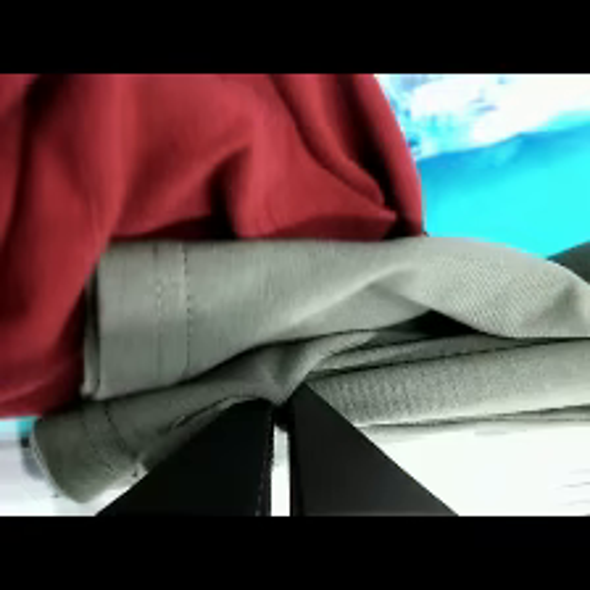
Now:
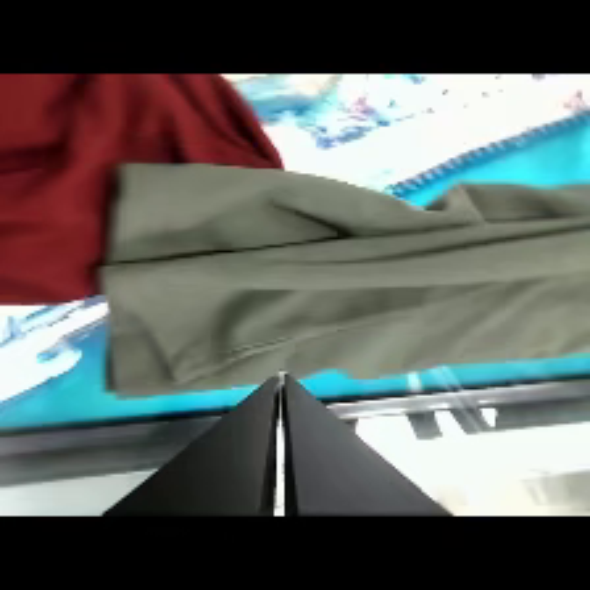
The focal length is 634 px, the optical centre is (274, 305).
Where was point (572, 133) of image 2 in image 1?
out of view
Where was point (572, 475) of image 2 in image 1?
out of view
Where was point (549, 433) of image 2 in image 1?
out of view
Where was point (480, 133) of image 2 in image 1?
out of view
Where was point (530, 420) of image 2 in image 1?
out of view
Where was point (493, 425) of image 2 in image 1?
out of view
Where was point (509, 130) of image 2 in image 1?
out of view
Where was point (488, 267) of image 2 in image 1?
out of view
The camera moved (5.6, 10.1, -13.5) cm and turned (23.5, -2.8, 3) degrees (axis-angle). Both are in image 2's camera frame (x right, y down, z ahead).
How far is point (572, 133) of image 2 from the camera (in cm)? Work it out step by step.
In image 1: out of view, so can't triangulate
Depth by eye ≈ 33.9 cm
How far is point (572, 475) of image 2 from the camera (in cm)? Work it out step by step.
In image 1: out of view, so can't triangulate
Depth by eye ≈ 44.1 cm
